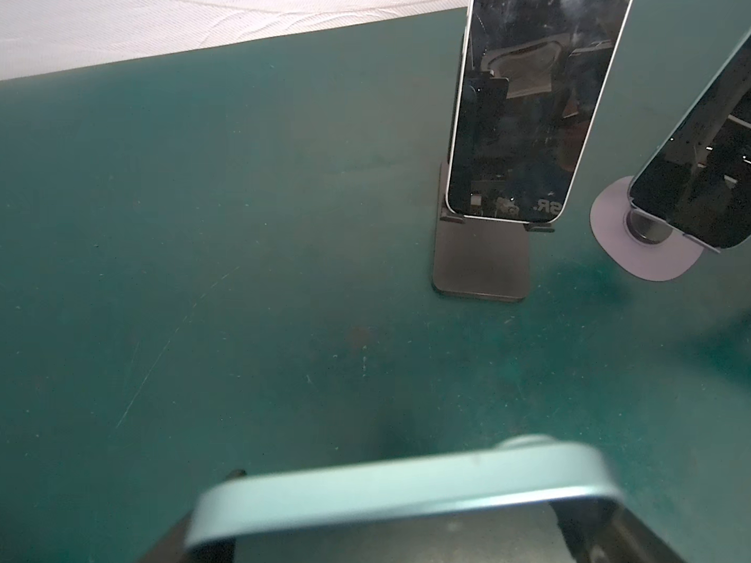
Tell me how far the end effector's fingertips are from the phone at (x=399, y=494). Roughly is fine.
0.05 m

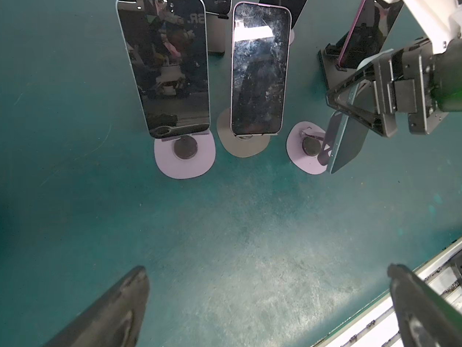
Tell me how far the end effector's fingertips are from the pale blue phone at (x=346, y=146). Roughly is fine.
0.24 m

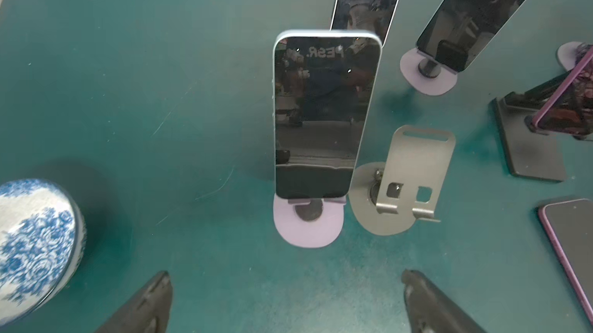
Tell me how far the end effector's fingertips are from the lilac round-based phone stand at (x=307, y=231). Roughly is fine.
0.21 m

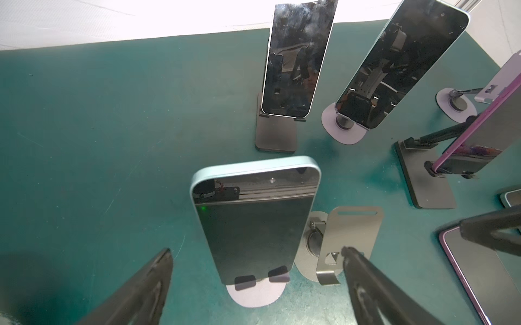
Tell me how far the end effector's fingertips are from the light-blue phone at (x=255, y=222). Roughly is fine.
0.03 m

